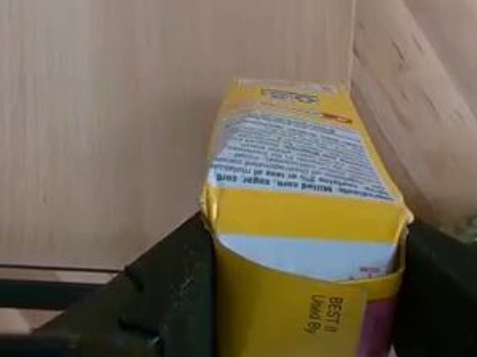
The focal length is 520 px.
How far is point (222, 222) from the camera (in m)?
0.085
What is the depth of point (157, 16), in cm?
20.9
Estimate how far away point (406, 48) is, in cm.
35.6
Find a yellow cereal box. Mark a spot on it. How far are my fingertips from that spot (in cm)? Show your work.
Where the fingertips would meet: at (305, 225), depth ≈ 10.9 cm
Yellow cereal box: at (307, 215), depth ≈ 8.5 cm
Ahead = object depth − fingertip depth = 8.5 − 10.9 = -2.4 cm
Right of the fingertips ≈ -0.2 cm
Down from the fingertips ≈ -0.6 cm
Total distance = √(ahead² + right² + down²) = √((-2.4)² + (-0.2)² + (-0.6)²) = 2.5 cm
